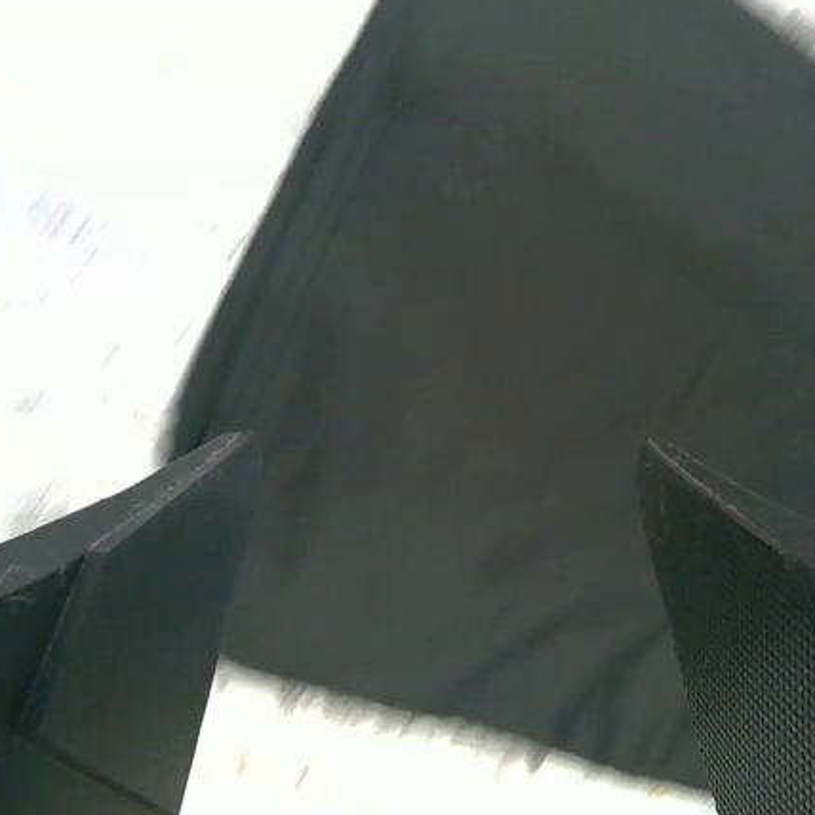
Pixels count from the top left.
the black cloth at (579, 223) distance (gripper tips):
6.6 in
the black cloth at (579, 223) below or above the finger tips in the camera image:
above
